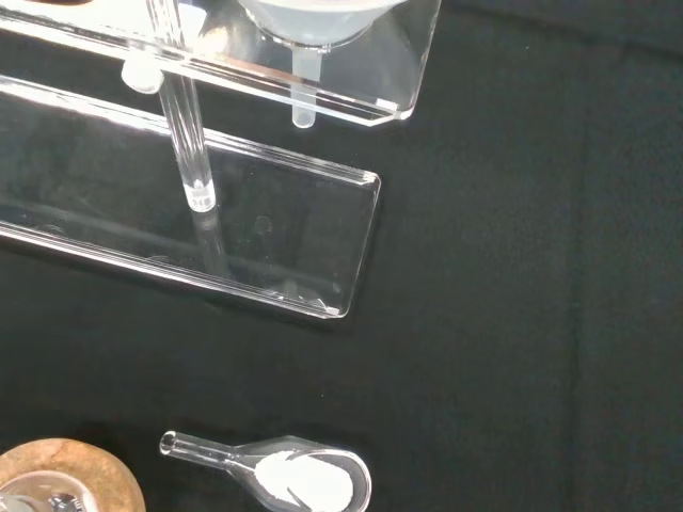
### does the camera sit more than 30cm from the funnel at (311, 26)
Nope.

### If I drew a straight line from the point at (546, 63) to the point at (97, 251), how long would it be?
Between the point at (546, 63) and the point at (97, 251), the distance is 31.6cm.

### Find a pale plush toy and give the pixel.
The camera can't see the pale plush toy from here.

